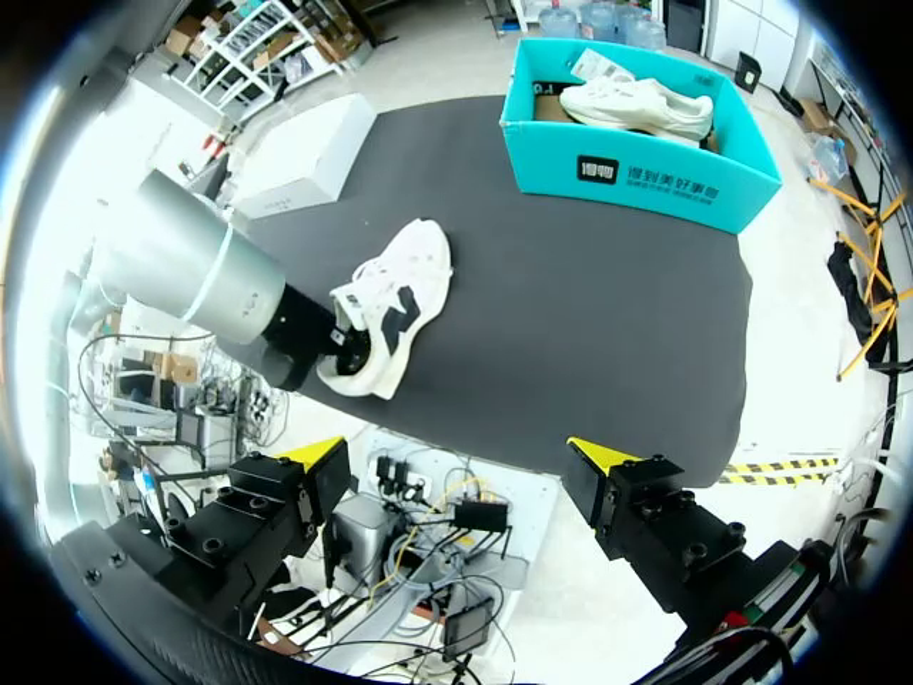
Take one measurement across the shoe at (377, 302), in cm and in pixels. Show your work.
True span ~ 12.4 cm
Edge pixels: (346, 285), (421, 327)
Span in pixels = sqrt((421 - 346)**2 + (327 - 285)**2) = 86 px
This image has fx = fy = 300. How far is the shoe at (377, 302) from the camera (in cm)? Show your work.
Depth = focal length * true span / span in pixels = 300 * 12.4 / 86 = 43.3 cm
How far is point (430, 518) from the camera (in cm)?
102.3
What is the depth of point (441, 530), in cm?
98.8
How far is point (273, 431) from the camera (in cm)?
152.0
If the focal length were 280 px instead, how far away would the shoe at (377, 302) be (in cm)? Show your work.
Depth = focal length * true span / span in pixels = 280 * 12.4 / 86 = 40.4 cm
